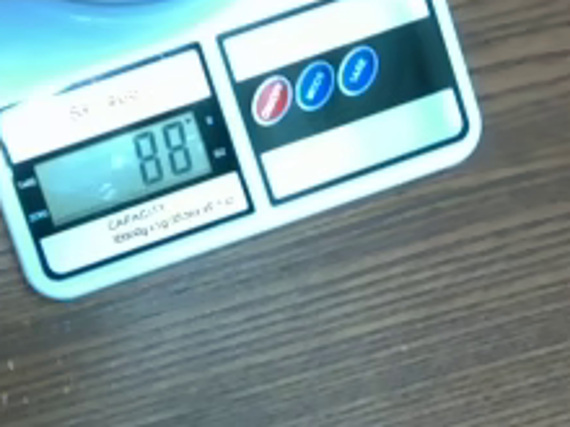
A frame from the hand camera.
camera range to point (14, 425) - 26.0 cm
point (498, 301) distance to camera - 30.2 cm
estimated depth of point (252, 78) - 26.6 cm
